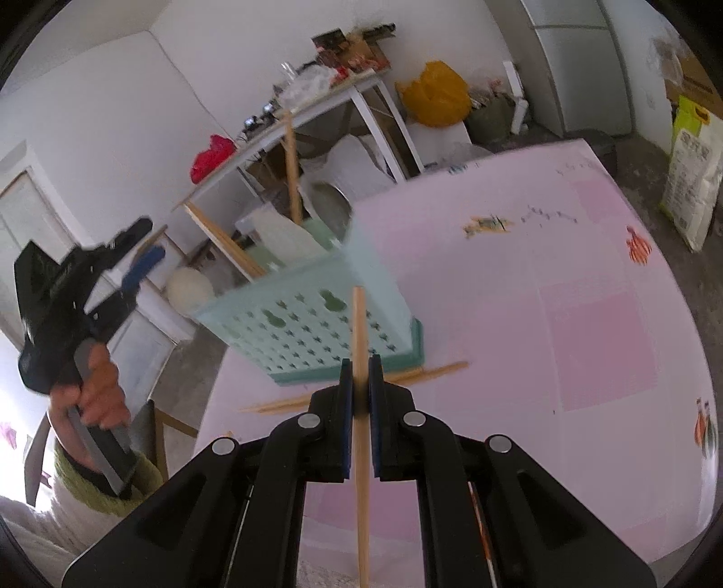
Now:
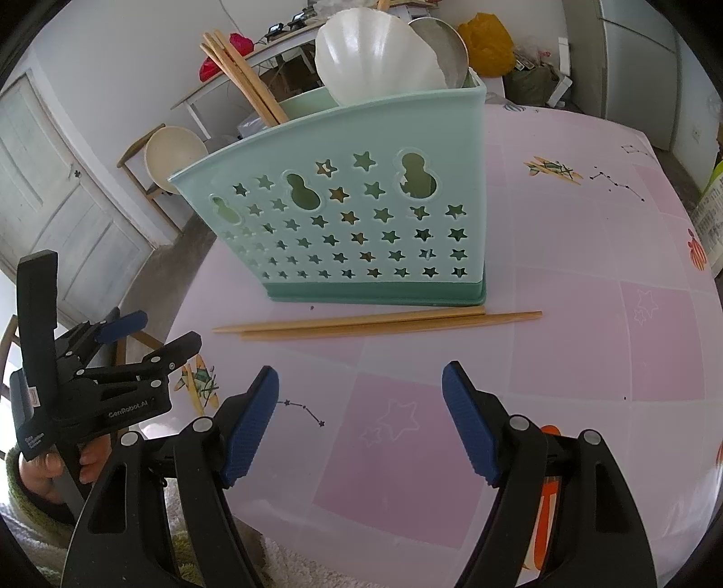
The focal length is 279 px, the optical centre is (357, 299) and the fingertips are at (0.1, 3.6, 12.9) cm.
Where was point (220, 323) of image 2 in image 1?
[243, 405]
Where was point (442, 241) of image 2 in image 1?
[369, 332]
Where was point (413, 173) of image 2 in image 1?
[329, 299]
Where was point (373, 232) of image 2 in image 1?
[324, 334]
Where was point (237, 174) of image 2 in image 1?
[232, 310]
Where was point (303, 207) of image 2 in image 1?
[277, 326]
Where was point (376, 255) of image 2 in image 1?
[332, 347]
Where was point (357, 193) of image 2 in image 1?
[304, 315]
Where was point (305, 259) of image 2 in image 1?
[290, 356]
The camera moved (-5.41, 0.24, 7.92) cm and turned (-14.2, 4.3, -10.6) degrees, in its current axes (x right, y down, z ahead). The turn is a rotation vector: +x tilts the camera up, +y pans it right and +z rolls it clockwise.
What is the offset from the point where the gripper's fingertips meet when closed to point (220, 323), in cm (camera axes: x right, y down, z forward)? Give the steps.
In image 1: (243, 405)
Lens distortion: too large to triangulate
Depth by eye ≈ 25.4 cm
Right of the camera ≈ -13.7 cm
Down from the camera ≈ 2.4 cm
Offset = (right, down, depth) - fingertips = (-13.7, 2.4, 25.4) - (0.1, 3.6, 12.9) = (-13.8, -1.2, 12.5) cm
Would the fingertips close on that exact spot? no
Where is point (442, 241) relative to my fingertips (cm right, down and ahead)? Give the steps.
In image 1: (369, 332)
Lens distortion: small
Corrected for the turn = (369, 332) rotated by (14.2, -4.3, 10.6) degrees = (348, 263)
Shift in x = 348 - 442 = -94 px
Pixels from centre = 348 - 357 = -9 px
Depth = (focal length × move right - pixels from centre × move ahead) / shift = (279 × (-5.41) - (-9) × 7.92) / (-94) = (-1509.39 - (-71.28)) / (-94) = -1438.11 / (-94) = 15.3 cm
Right of the camera ≈ 4.9 cm
Down from the camera ≈ -3.3 cm
Offset = (right, down, depth) - fingertips = (4.9, -3.3, 15.3) - (0.1, 3.6, 12.9) = (4.8, -6.9, 2.4) cm
Would the fingertips close on that exact spot? no
